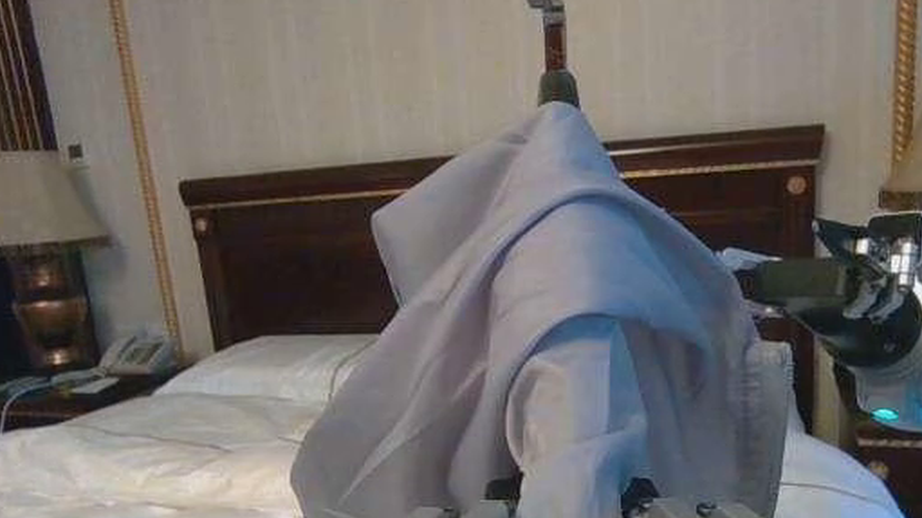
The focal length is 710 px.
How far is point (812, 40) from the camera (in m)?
1.78
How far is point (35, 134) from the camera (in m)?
2.52
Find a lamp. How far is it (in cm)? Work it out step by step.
Position in the image: (27, 217)
Edge pixels: (23, 331), (36, 151)
Apparent span = sqrt((36 - 23)**2 + (331 - 151)**2) = 180 px
Physical span ~ 59.2 cm
Depth = focal length * physical span / apparent span = 710 * 59.2 / 180 = 233.5 cm
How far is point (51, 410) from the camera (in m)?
2.01
